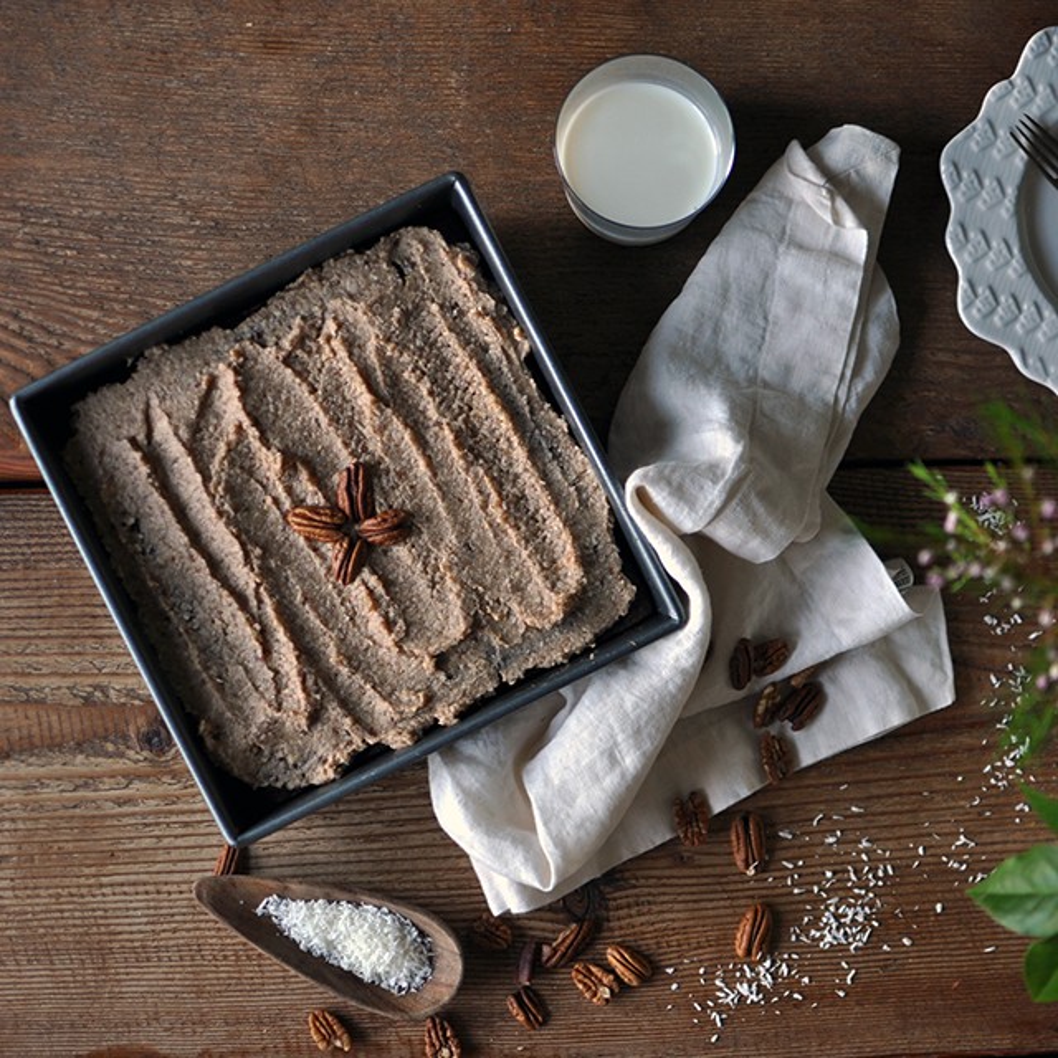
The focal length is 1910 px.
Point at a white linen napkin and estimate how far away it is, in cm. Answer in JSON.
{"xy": [728, 549], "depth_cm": 89.2}
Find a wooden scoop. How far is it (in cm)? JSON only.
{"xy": [321, 971], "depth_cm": 91.5}
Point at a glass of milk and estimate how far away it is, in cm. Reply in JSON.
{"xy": [642, 147], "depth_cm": 90.8}
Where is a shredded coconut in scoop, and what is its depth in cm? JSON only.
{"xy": [356, 939], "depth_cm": 91.2}
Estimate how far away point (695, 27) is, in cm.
93.6
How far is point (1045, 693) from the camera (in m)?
0.936
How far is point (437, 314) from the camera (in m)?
0.857
